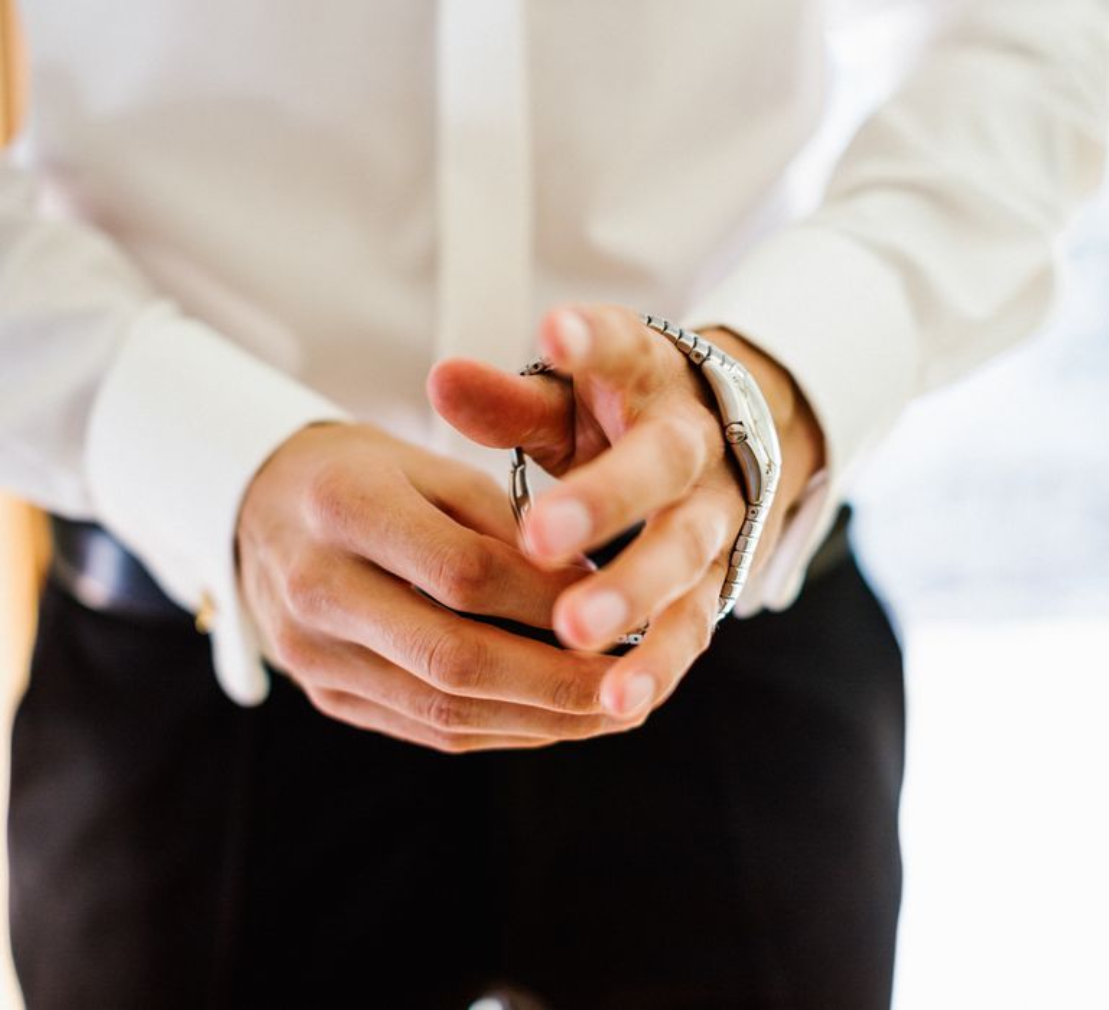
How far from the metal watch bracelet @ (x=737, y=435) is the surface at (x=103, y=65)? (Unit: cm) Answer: Roughly 26.6 centimeters
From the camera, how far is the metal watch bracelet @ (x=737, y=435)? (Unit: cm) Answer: Roughly 38.3 centimeters
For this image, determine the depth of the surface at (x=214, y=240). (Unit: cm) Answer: Roughly 53.6 centimeters
